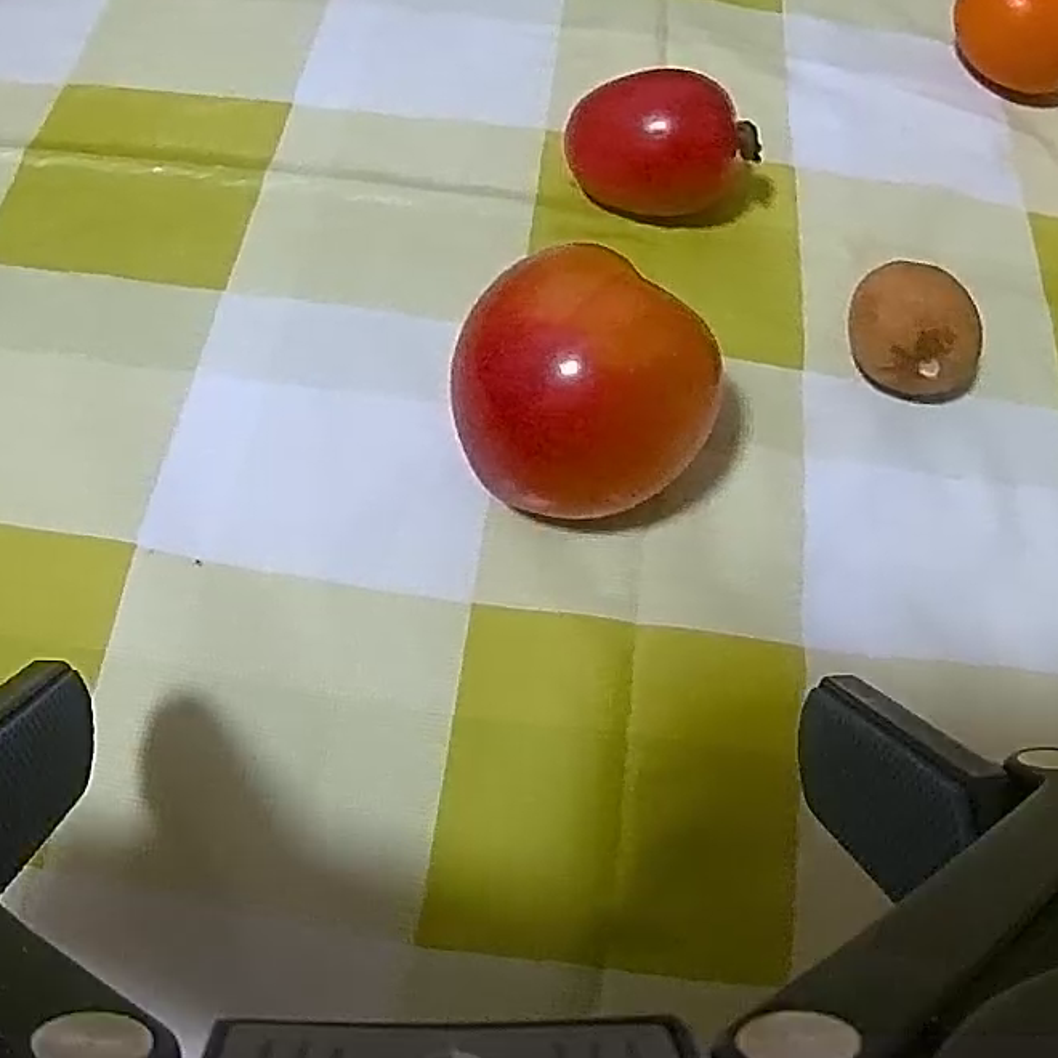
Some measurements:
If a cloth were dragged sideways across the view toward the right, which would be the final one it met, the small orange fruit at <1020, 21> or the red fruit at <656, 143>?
The small orange fruit.
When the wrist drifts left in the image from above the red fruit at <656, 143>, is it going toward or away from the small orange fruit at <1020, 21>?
Away from.
